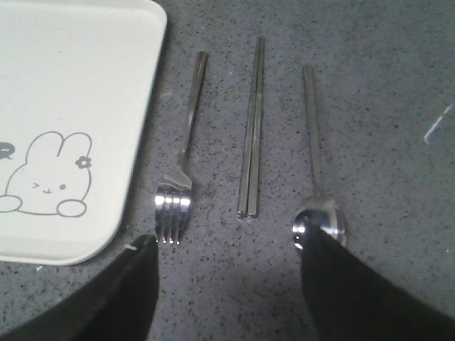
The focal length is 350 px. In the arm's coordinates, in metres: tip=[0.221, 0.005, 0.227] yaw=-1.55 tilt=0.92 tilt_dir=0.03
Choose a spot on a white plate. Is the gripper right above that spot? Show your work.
White plate: at (79, 58)
Where the gripper would land: (238, 316)
Gap right in the image: about -0.139 m
Gap up in the image: about 0.223 m
Image right, in the arm's axes = (cos(yaw), sin(yaw)) = (cos(-1.55), sin(-1.55)) = (0.021, -1.000)
Image up, in the arm's axes = (-sin(yaw), cos(yaw)) = (1.000, 0.021)
Move = gap right * image right + gap up * image up = -0.139 * (0.021, -1.000) + 0.223 * (1.000, 0.021) = (0.220, 0.144) m
New position = tip + move = (0.221, 0.005) + (0.220, 0.144) = (0.441, 0.149) m
Length of the move = sqrt(0.220^2 + 0.144^2) = 0.263 m
Lined up (within 0.02 m)? 0.263 >= 0.02, so no
